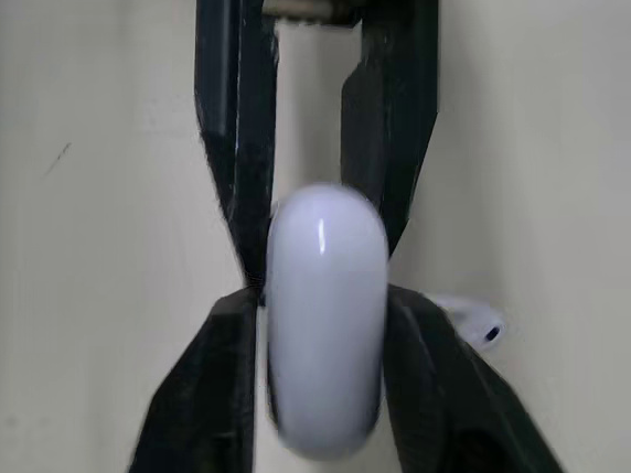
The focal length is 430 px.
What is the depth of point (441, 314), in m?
0.077
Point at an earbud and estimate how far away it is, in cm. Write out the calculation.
Location: (328, 248)
Edge pixels: (321, 458), (329, 186)
Size in pixels = √((329 - 321)² + (458 - 186)²) = 272 px
True size ≈ 4.9 cm
Distance = focal length × true size / size in pixels = 430 × 4.9 / 272 = 7.7 cm
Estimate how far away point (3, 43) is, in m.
0.183
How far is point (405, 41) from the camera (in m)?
0.088
